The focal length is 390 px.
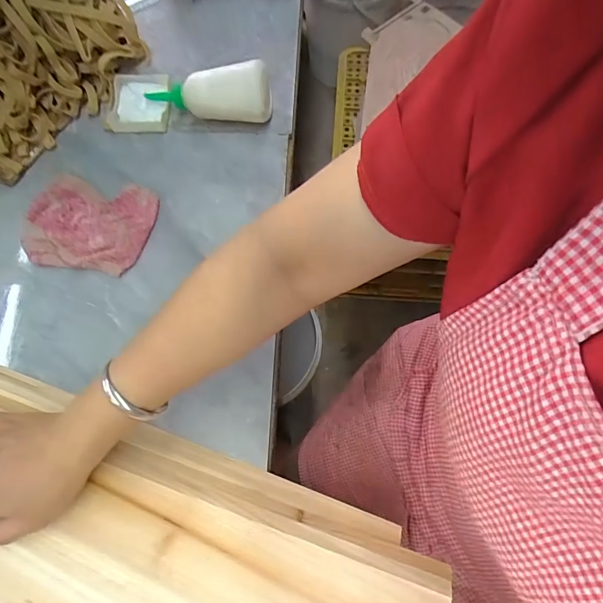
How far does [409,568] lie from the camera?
320mm

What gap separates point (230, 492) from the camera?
0.35 m

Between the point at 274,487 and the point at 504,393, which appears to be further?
the point at 274,487

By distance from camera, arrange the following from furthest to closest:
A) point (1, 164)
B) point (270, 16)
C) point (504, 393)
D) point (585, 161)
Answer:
point (270, 16)
point (1, 164)
point (504, 393)
point (585, 161)

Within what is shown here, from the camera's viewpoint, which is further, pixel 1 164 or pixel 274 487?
pixel 1 164

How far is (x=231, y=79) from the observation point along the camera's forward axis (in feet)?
1.47

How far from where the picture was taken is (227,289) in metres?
0.27

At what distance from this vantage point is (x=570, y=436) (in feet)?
0.48

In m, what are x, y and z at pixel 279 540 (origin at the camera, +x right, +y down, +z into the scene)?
(-0.018, 0.199, 0.327)

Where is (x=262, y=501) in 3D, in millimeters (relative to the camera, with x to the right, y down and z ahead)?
(-35, 178, 349)

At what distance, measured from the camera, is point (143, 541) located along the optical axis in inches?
13.01

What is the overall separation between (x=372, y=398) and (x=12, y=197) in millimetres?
505

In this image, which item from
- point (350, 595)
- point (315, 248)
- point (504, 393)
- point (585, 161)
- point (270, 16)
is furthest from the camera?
point (270, 16)

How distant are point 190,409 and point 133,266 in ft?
0.57

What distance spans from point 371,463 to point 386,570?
0.17m

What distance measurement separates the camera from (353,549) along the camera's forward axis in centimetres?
32.7

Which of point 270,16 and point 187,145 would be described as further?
point 270,16

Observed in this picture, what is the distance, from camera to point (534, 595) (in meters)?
0.19

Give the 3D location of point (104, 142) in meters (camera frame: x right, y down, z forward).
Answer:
(-0.246, -0.199, 0.490)

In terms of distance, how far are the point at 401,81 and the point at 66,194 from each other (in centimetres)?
46.4

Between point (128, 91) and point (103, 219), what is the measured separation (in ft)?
0.62

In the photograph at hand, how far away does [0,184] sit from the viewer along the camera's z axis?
47.8cm

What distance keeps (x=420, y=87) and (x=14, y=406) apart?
439mm
